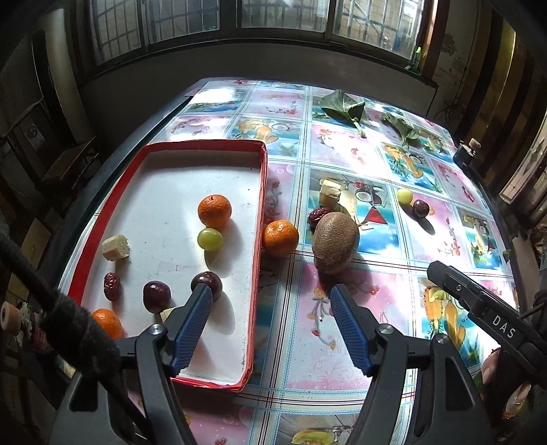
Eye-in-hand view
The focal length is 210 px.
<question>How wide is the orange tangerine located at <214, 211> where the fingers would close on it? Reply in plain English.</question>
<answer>About 3.4cm.</answer>
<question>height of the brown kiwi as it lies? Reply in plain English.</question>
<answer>It's 3.8cm tall.</answer>
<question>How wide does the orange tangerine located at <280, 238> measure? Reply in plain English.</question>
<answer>That'd be about 3.3cm.</answer>
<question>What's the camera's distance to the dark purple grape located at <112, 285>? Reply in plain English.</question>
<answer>The camera is 16.0cm from the dark purple grape located at <112, 285>.</answer>
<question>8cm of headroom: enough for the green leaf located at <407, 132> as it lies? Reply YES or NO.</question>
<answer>YES</answer>
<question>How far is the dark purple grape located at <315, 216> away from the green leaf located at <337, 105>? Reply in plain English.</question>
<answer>About 36.4cm apart.</answer>
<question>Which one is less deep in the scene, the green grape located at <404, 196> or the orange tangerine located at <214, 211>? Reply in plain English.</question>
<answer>It's the orange tangerine.</answer>
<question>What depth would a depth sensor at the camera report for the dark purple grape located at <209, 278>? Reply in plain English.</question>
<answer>It's about 16.9cm away.</answer>
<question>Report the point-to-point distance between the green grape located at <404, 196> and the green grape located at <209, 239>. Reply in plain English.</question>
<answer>Roughly 25.9cm in a straight line.</answer>
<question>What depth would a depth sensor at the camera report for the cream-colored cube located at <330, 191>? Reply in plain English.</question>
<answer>Close to 22.9cm.</answer>
